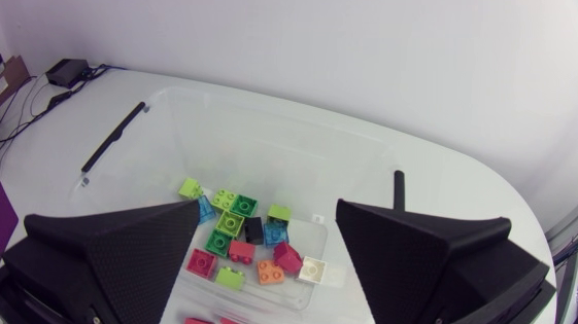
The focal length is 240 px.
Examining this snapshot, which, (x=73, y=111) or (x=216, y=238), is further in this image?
(x=73, y=111)

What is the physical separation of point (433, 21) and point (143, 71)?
2.528 feet

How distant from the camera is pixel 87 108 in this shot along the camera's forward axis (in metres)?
0.462

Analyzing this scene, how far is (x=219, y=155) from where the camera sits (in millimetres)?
295

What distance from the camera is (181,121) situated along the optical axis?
26.9 centimetres

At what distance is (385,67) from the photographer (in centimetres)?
41.7

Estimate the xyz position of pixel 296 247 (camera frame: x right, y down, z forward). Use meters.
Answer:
(0.012, 0.124, 0.325)

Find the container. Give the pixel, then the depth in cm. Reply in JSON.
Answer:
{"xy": [259, 127], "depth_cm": 24.8}

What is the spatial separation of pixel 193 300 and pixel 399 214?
302mm

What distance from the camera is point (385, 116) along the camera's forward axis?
50.6 centimetres

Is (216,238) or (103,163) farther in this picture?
(216,238)

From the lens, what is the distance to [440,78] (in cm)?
39.0

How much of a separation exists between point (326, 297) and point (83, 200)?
1.024 ft

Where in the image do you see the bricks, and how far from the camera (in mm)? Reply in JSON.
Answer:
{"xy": [239, 246], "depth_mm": 284}

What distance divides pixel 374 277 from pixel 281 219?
0.823 feet

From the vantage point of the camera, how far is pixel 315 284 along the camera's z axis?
291 millimetres

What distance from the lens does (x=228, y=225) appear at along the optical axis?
0.316m

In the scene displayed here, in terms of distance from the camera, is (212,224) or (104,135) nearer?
(212,224)

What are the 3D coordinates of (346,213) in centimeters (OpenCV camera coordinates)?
(2.5, 2.3, 9.9)
